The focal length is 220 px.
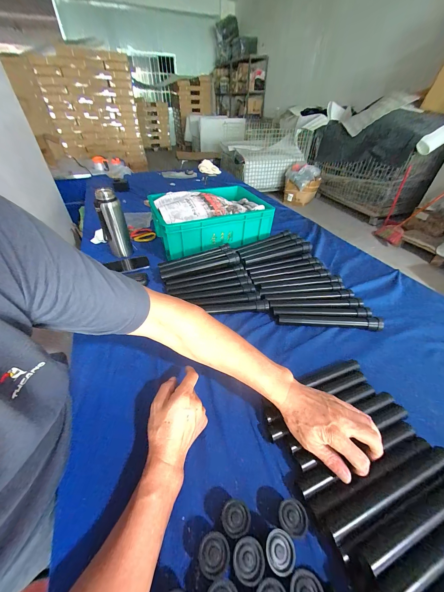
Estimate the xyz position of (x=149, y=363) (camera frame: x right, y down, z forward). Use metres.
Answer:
(-0.157, 0.145, 0.473)

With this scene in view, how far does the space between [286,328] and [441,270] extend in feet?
7.179

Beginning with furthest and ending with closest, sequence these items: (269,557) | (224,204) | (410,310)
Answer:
(224,204), (410,310), (269,557)

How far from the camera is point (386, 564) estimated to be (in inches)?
9.54

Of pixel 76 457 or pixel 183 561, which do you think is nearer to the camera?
pixel 183 561

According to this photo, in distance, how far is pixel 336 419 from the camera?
320mm

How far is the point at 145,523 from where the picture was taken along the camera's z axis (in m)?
0.254

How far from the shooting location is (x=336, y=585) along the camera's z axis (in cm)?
24.3

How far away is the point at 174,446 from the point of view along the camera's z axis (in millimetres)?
312

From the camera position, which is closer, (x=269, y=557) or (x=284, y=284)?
(x=269, y=557)

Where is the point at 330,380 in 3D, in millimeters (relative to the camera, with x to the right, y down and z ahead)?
(213, 166, 432)

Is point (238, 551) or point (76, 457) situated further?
point (76, 457)

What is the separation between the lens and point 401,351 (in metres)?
0.500

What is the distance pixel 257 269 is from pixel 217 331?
0.411 m

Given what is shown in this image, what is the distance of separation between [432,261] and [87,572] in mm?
2697

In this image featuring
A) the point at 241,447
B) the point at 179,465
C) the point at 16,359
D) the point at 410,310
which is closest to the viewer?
the point at 16,359

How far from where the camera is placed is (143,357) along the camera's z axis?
48.0 cm

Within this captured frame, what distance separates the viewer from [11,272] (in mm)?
183

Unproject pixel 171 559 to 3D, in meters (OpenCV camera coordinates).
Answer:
(-0.061, 0.321, 0.267)

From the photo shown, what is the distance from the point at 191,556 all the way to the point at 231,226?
0.739 m

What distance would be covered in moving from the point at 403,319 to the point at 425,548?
18.47 inches

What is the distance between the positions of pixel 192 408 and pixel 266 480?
0.503ft

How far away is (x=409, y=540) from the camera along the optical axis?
0.848 ft
